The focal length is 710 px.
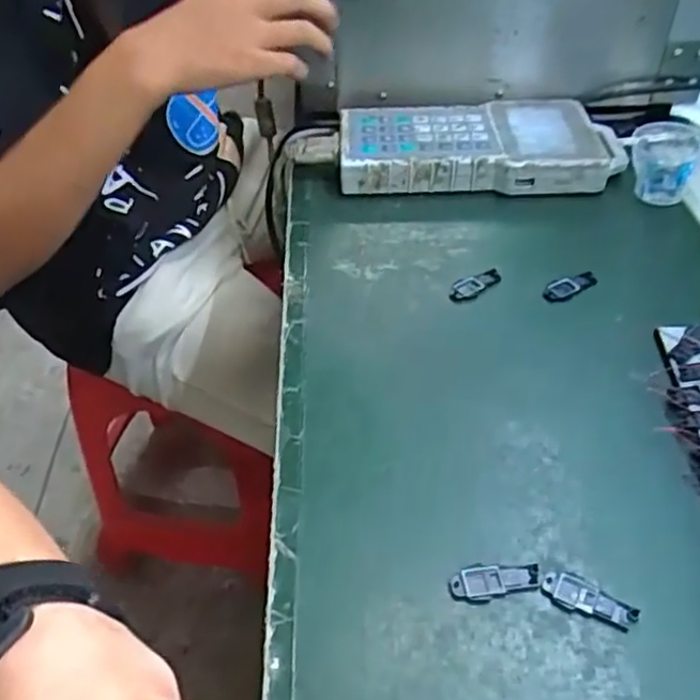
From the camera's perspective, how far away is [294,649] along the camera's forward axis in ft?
0.995

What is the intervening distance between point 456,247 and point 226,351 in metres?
0.282

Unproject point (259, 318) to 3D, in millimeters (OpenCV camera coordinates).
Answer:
(-89, -31, 702)

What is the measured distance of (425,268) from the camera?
0.491 meters

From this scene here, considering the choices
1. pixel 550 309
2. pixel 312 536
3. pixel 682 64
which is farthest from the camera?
pixel 682 64

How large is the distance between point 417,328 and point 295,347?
0.256ft

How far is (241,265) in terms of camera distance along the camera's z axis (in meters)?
0.819

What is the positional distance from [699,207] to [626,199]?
52mm

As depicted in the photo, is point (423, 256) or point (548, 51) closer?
point (423, 256)

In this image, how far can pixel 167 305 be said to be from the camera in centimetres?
69.7

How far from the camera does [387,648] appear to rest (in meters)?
0.304

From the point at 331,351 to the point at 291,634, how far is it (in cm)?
17.5

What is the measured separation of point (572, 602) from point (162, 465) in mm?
1046

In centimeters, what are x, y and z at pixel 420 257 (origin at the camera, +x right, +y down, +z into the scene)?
(4.9, -6.4, 49.5)

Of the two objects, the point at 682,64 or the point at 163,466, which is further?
the point at 163,466

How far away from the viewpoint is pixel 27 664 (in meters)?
0.199

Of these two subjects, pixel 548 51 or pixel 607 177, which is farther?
pixel 548 51

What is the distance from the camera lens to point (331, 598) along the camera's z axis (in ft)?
1.048

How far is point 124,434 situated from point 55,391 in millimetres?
290

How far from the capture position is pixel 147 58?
532 millimetres

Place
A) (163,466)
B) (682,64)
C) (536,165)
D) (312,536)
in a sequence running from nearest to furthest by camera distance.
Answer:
(312,536) < (536,165) < (682,64) < (163,466)

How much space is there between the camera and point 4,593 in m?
0.216

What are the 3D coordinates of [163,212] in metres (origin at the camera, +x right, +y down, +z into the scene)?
(-0.187, -0.138, 0.712)
